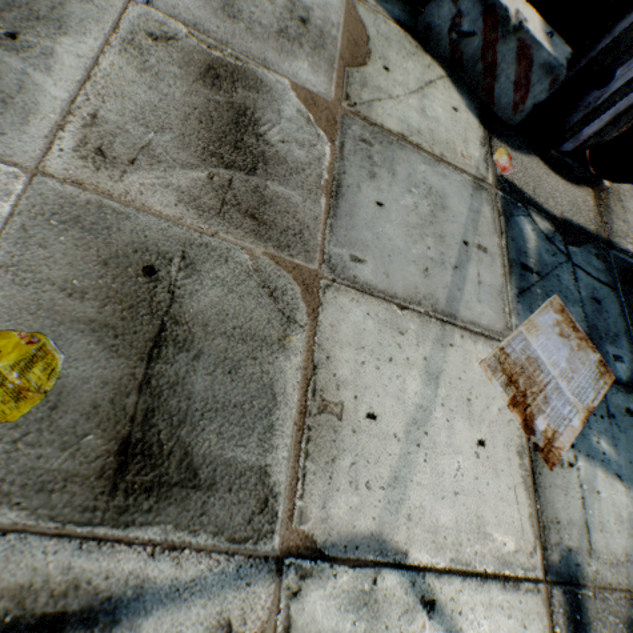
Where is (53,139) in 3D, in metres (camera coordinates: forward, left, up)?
(2.71, 1.68, 1.13)

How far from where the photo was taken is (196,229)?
293 cm

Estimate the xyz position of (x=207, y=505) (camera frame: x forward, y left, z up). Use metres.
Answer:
(2.31, 0.59, -1.03)

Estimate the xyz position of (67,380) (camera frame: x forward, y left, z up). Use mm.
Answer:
(2234, 1312, -337)

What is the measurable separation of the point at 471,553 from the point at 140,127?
12.4 feet

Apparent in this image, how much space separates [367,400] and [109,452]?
166cm

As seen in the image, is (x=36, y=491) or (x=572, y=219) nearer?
(x=36, y=491)

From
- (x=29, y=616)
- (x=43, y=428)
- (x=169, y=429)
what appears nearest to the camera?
(x=29, y=616)

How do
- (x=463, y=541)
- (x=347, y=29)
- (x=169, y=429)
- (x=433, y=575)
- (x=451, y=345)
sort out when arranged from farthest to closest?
1. (x=347, y=29)
2. (x=451, y=345)
3. (x=463, y=541)
4. (x=433, y=575)
5. (x=169, y=429)

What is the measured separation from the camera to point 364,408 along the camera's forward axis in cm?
299

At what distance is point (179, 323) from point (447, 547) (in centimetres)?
230

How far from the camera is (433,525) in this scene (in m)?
2.89

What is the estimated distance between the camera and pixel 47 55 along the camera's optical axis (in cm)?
292

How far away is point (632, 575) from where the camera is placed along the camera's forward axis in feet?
11.7

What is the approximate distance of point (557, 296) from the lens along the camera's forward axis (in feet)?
15.2

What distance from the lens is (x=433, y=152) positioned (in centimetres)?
462

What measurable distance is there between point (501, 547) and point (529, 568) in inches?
11.1

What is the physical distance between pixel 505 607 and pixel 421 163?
12.8 ft

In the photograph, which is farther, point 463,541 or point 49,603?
point 463,541

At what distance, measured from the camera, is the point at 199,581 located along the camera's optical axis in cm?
216

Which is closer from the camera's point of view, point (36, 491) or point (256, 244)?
point (36, 491)

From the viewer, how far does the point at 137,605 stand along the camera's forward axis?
2012mm

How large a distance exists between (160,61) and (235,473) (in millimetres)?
3151
